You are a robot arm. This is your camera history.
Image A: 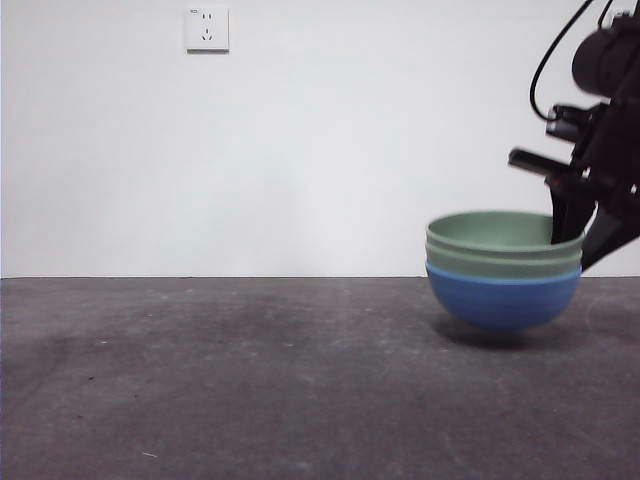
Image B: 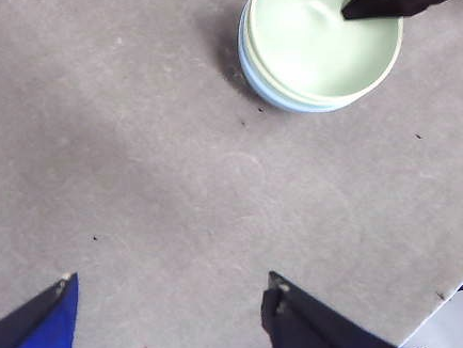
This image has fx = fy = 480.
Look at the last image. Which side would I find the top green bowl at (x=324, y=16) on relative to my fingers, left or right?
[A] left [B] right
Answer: B
